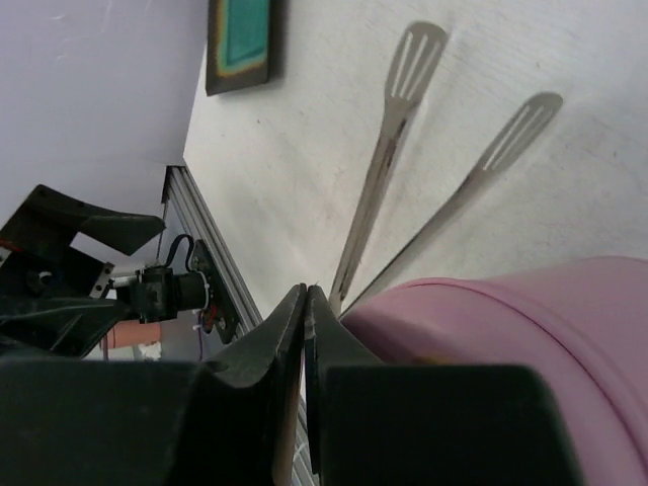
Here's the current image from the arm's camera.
Operator: Compute the depth of pixel (150, 326) in camera coordinates. Answer in cm. Round it. Format: JSON
Robot: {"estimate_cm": 98}
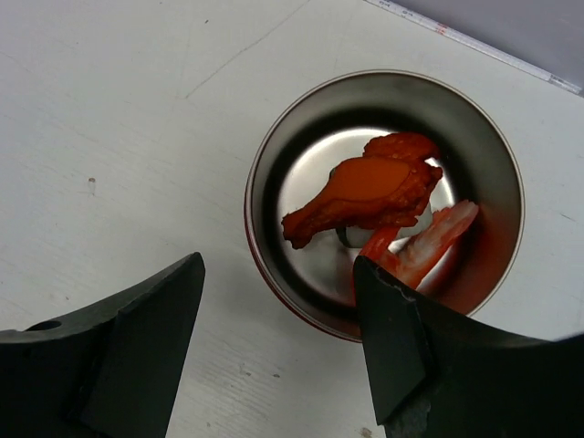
Operator: Compute the depth of pixel (423, 210) in camera coordinates. Answer in cm. Round it. Format: JSON
Robot: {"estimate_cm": 15}
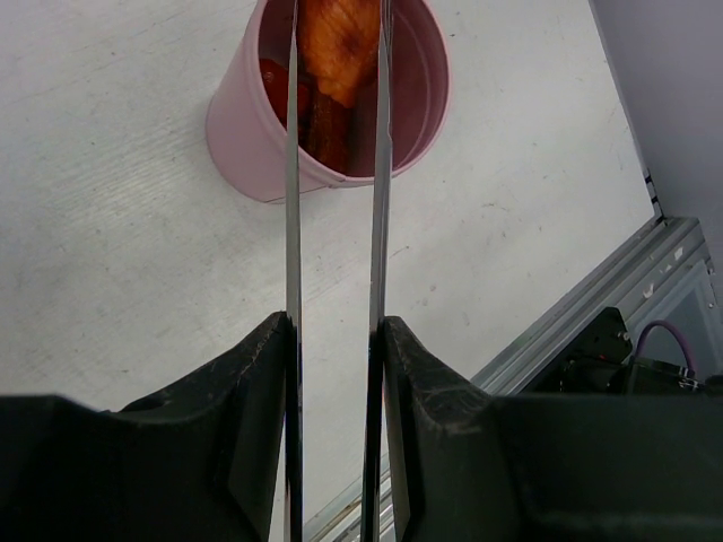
Operator: Compute the depth of pixel (677, 356) in camera coordinates. Answer in cm. Round it. Format: JSON
Robot: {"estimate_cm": 60}
